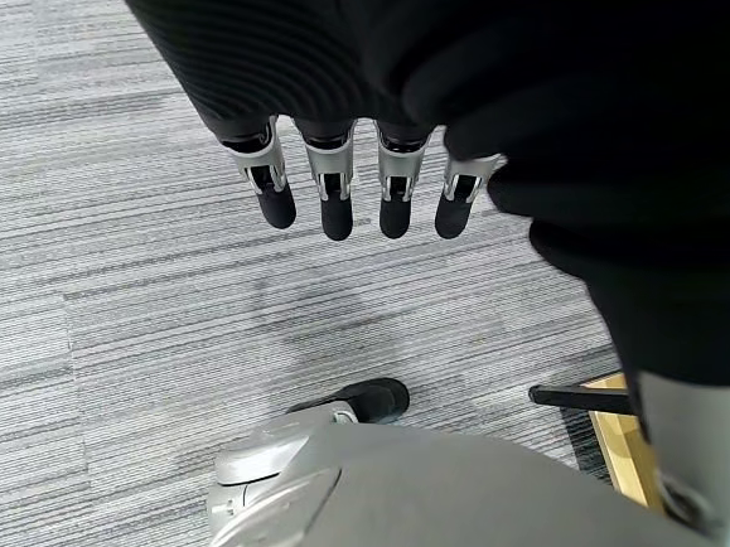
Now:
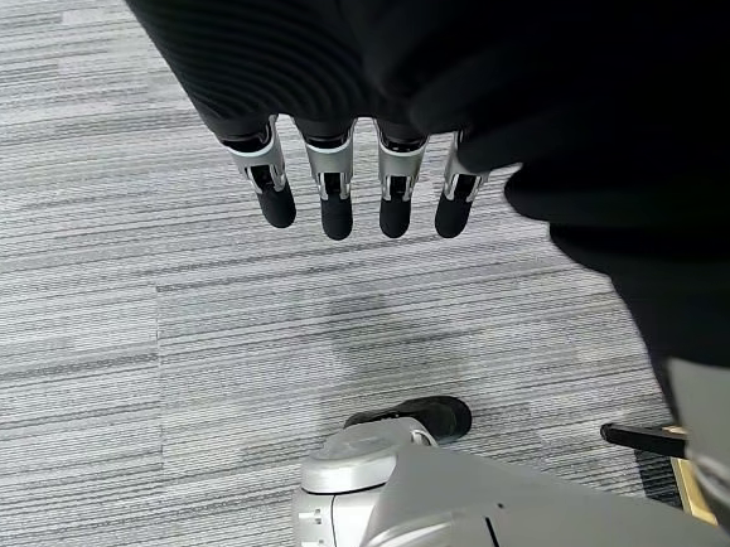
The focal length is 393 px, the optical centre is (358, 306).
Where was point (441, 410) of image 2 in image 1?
[380, 391]
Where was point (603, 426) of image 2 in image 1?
[530, 389]
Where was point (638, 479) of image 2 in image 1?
[565, 434]
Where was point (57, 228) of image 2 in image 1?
out of view
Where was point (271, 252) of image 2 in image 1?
[191, 248]
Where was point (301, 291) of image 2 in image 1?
[228, 286]
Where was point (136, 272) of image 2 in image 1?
[39, 281]
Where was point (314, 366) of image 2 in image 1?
[248, 362]
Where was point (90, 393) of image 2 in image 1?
out of view
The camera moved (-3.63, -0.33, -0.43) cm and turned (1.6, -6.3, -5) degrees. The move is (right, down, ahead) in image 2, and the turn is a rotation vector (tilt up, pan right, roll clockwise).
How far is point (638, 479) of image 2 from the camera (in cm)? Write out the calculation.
In image 1: (565, 434)
Lens distortion: small
Without the rotation = (565, 434) rotated by (-1.6, 6.3, 5) degrees = (613, 476)
Disparity in x = 613 - 638 = -25 px
Pixels from centre = 613 - 358 = 255 px
Depth = (focal length × move right - pixels from centre × move ahead) / disparity = (393 × (-3.63) - 255 × (-0.43)) / (-25) = (-1426.59 - (-109.65)) / (-25) = -1316.94 / (-25) = 52.7 cm
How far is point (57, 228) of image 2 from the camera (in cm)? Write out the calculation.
In image 1: out of view, so can't triangulate
Depth by eye ≈ 57.2 cm
